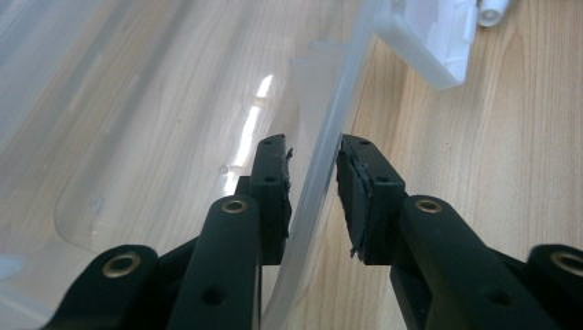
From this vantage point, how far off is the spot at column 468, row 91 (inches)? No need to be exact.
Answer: It's 7 in away.
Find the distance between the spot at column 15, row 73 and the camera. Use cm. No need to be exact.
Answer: That's 25 cm.
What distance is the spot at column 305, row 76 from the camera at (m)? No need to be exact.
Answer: Its depth is about 0.20 m.
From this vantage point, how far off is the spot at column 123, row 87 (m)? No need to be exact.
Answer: It's 0.23 m away.
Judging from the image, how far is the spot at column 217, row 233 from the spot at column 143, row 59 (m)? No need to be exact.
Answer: Straight line: 0.22 m.
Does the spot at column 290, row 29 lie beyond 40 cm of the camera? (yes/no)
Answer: no
